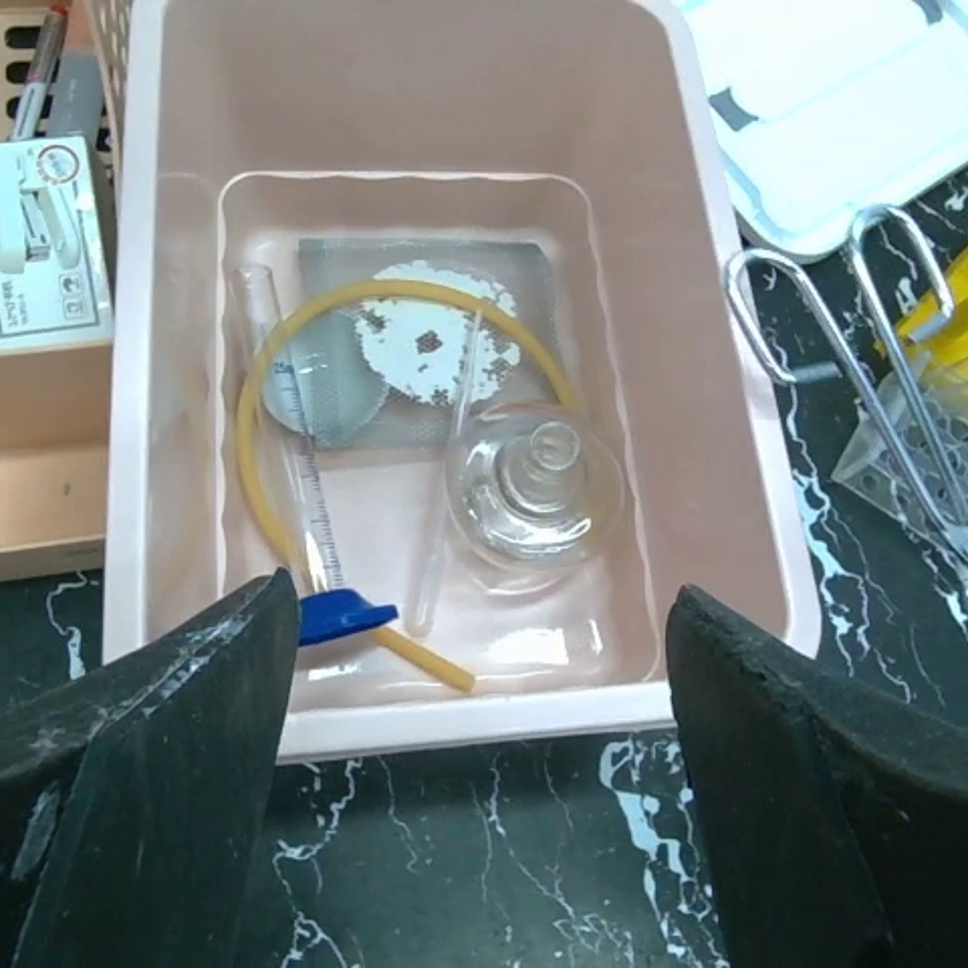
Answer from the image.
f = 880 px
If the picture were mirrored vertically, on which side of the metal tweezers located at (x=958, y=543) would the yellow rubber tube located at (x=351, y=293) show up, right or left? Format: JSON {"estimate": "left"}
To crop away whatever lies beyond the metal tweezers located at (x=958, y=543), on the side opposite the yellow rubber tube located at (x=351, y=293), which edge of the image would you trim, right or left? Format: JSON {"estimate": "right"}
Scanning this photo from top to bottom, which do you reach first, the yellow rubber tube located at (x=351, y=293) or the metal tweezers located at (x=958, y=543)? Format: JSON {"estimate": "the yellow rubber tube"}
